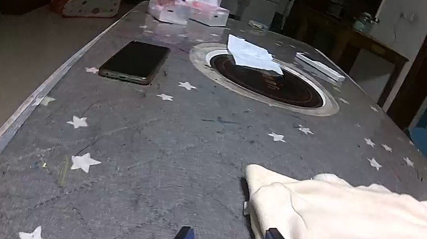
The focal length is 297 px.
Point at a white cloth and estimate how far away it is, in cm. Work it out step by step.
Position in the image: (253, 54)
Edges: (226, 47), (280, 66)
Apparent size = sqrt((280 - 226)^2 + (66 - 47)^2) = 57 px
Physical size ≈ 13.2 cm
Distance from the camera = focal length * physical size / apparent size = 297 * 13.2 / 57 = 68.8 cm
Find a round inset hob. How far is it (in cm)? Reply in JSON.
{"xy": [267, 82], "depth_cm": 56.3}
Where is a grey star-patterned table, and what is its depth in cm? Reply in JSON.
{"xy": [148, 154], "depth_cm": 27.1}
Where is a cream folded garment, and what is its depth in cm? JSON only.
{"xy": [343, 221], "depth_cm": 25.2}
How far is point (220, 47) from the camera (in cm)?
65.8
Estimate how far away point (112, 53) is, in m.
0.445
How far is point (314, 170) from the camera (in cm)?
34.0
